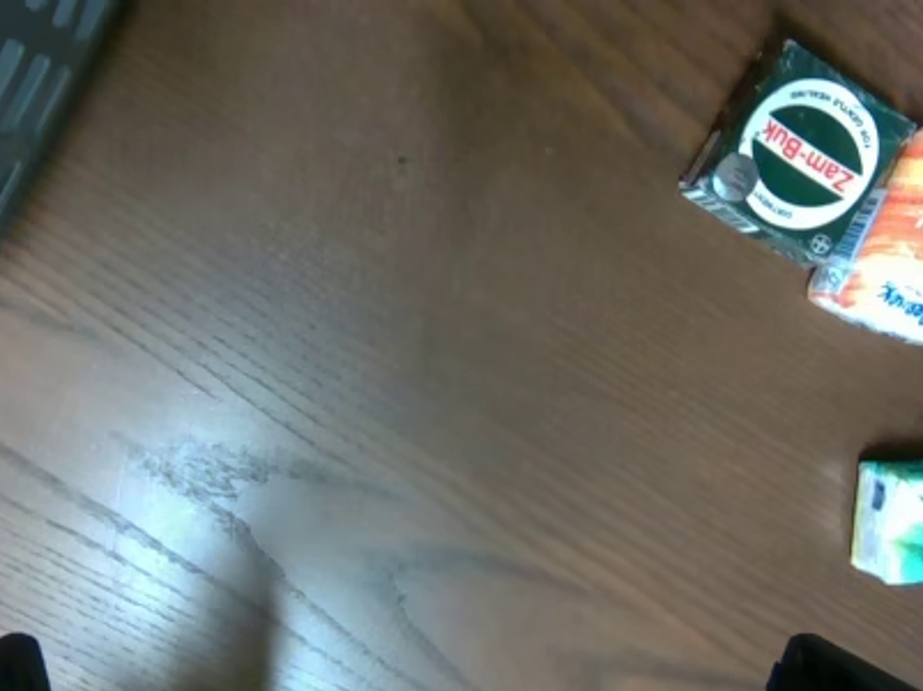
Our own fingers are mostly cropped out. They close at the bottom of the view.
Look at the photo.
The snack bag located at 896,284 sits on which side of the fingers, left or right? Hmm, right.
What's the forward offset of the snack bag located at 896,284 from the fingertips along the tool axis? 22 cm more.
